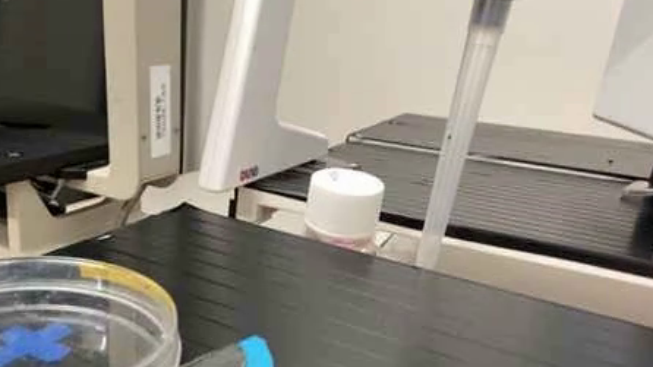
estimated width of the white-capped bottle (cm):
4.1
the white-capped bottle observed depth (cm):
35.5
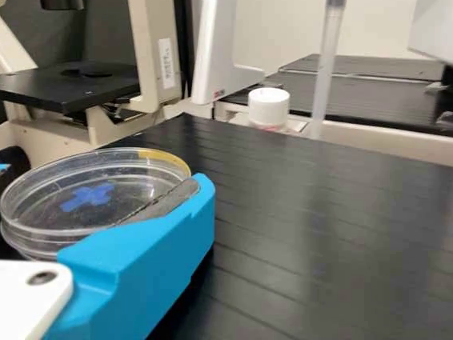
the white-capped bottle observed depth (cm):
35.7
